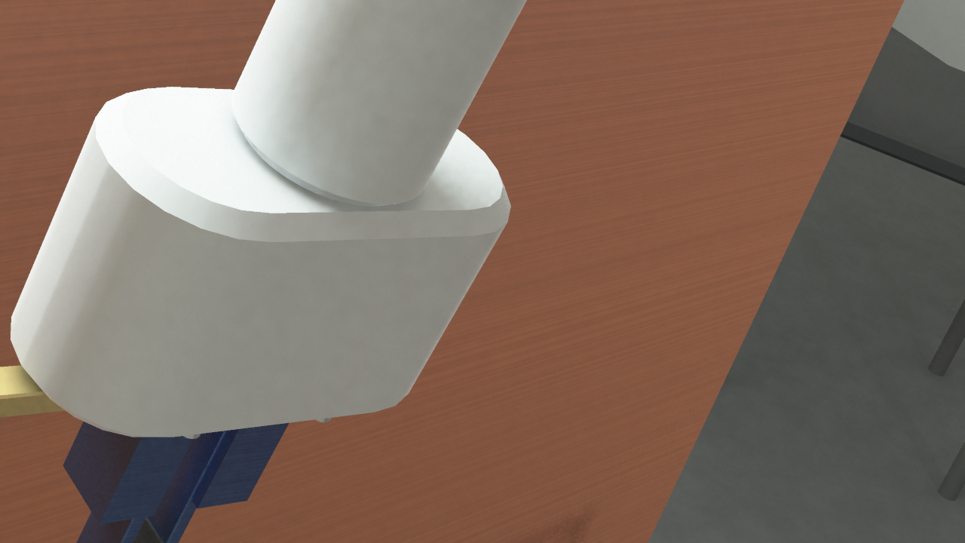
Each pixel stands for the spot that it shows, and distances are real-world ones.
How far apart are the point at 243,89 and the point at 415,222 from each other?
1.64 inches

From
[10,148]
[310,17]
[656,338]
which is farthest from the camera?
[656,338]

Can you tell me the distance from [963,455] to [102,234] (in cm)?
227.1

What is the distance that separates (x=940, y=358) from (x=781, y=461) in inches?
20.41

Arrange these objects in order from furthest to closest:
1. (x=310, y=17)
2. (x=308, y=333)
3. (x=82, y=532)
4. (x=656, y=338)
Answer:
(x=656, y=338) → (x=82, y=532) → (x=308, y=333) → (x=310, y=17)

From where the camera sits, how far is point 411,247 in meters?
0.35

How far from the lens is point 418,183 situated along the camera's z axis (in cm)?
34.1

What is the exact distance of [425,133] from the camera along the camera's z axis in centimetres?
33.0

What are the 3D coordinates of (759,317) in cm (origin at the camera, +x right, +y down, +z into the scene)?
(43.2, 7.1, 279.4)

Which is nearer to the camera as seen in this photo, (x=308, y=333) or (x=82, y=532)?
(x=308, y=333)

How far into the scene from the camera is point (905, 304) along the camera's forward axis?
9.942 feet

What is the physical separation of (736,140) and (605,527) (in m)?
0.23

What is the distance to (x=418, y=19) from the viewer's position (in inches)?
12.34

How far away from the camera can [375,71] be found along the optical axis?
0.32m

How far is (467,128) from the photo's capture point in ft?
2.00

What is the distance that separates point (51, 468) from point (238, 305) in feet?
0.78

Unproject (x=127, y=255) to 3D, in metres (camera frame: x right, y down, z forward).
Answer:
(-0.063, -0.003, 0.320)

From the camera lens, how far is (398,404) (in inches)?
26.67

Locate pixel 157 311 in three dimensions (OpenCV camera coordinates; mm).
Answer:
(-59, 7, 324)

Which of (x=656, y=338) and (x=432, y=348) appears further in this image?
(x=656, y=338)

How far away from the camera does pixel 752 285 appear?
0.87 metres

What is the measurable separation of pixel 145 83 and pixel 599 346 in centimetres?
34.1

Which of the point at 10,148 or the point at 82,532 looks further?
the point at 10,148
